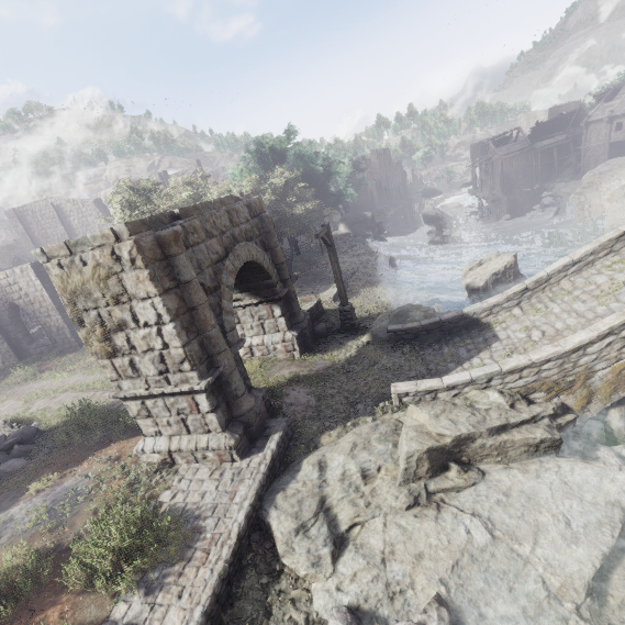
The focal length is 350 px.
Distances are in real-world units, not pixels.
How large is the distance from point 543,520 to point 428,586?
2.63 metres

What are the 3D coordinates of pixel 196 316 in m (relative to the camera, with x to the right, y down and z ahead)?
(-2.73, 0.12, 8.32)

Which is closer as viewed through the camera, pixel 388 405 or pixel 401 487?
pixel 401 487

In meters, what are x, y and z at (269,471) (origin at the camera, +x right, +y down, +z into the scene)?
(-1.02, 3.80, 8.25)

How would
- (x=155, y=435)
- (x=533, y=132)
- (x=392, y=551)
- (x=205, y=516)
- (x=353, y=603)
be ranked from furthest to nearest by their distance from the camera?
(x=533, y=132) > (x=155, y=435) > (x=205, y=516) > (x=392, y=551) > (x=353, y=603)

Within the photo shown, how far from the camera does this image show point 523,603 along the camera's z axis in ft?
18.9

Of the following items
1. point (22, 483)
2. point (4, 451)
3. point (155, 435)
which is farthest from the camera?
point (4, 451)

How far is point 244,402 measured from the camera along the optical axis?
929 cm

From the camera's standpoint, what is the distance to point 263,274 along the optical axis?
12584 mm

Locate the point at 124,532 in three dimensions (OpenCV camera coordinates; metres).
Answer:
(-3.62, 4.25, 6.69)

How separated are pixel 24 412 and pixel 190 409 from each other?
11.5 metres

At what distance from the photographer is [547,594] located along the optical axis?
229 inches

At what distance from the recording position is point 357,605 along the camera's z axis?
5.87 m

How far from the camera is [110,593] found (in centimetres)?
623

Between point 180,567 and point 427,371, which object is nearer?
point 180,567

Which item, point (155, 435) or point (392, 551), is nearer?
point (392, 551)

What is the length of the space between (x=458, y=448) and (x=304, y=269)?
2414cm

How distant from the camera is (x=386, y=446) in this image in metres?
8.44

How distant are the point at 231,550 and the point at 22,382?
1973 centimetres

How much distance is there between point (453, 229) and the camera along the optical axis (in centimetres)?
4023

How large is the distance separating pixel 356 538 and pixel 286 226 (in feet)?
74.9

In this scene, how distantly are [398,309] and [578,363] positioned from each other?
819 cm

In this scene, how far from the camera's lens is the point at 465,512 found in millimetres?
6947
